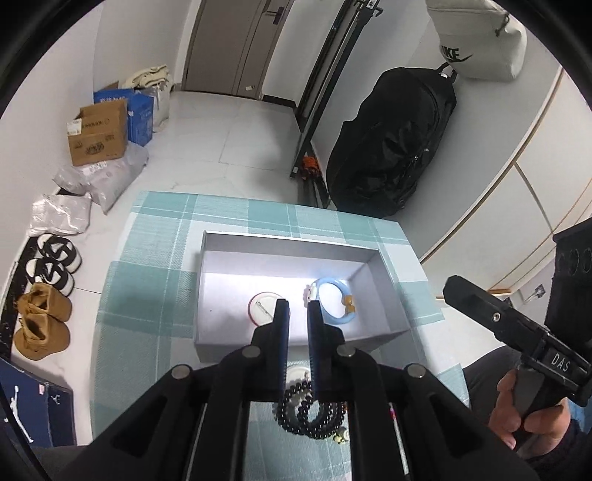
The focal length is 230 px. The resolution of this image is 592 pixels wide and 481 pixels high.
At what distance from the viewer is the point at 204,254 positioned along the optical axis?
184 mm

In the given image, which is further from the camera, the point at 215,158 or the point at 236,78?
the point at 236,78

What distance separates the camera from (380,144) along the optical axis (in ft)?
1.44

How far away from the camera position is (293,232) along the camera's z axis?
12.16 inches

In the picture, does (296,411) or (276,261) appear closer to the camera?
(296,411)

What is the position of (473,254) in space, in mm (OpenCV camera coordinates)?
(530, 6, 531)

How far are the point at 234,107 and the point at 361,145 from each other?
1694 millimetres

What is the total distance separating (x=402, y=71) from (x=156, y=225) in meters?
0.59

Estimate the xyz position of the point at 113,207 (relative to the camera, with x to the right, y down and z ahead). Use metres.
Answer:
(-0.736, -0.179, 0.689)

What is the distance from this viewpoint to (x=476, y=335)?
2.886 ft

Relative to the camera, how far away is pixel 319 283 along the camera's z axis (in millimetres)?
259

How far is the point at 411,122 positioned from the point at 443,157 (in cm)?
13.7

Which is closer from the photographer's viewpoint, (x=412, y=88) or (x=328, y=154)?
(x=412, y=88)

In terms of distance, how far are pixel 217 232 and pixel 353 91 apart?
3.516ft

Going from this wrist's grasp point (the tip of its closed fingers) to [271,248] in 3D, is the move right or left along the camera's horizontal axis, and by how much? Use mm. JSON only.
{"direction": "left", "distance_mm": 23}

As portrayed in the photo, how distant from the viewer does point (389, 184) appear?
1.607 ft

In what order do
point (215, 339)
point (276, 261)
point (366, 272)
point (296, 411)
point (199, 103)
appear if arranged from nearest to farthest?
point (296, 411) < point (215, 339) < point (276, 261) < point (366, 272) < point (199, 103)

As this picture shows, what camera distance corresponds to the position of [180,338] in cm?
17.5

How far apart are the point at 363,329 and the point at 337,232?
15.4 centimetres

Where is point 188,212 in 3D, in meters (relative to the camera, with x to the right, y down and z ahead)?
(-0.139, -0.051, 0.268)

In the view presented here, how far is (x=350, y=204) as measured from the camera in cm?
57.4

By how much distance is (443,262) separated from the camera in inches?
21.33

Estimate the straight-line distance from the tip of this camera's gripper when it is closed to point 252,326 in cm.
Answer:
9.4

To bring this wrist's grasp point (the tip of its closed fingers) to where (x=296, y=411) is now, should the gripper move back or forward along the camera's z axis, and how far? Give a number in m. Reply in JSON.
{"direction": "forward", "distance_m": 0.026}

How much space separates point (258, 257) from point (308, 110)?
79.00 inches

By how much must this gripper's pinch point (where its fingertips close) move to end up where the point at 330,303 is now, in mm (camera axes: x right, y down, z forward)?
(39, 24, 121)

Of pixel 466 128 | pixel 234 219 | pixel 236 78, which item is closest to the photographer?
pixel 234 219
